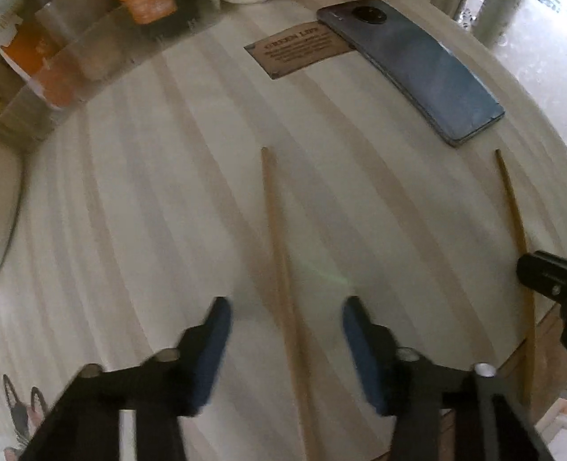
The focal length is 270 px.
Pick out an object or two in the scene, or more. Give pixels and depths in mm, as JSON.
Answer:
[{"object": "brown card", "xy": [296, 50], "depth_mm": 174}, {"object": "blue phone", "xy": [412, 61], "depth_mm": 166}]

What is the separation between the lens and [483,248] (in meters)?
0.132

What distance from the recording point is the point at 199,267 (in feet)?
0.456

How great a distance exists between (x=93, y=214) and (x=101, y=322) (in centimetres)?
7.1

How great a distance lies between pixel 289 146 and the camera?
15.2 centimetres

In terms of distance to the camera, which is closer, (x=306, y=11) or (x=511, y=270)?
(x=511, y=270)

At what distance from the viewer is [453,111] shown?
153 mm

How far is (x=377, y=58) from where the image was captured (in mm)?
167

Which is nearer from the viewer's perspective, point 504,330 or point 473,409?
point 473,409

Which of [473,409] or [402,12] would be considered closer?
[473,409]

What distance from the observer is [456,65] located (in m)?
0.165

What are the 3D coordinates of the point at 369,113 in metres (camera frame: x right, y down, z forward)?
(0.054, -0.074, 0.156)

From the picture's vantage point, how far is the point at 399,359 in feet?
0.237

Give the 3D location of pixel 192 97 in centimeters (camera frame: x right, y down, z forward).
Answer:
(-6.3, -9.2, 16.5)

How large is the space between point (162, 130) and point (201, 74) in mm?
52

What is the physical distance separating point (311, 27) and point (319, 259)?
19.0 cm

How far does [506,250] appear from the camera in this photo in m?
0.130

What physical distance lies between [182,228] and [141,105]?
10.7cm
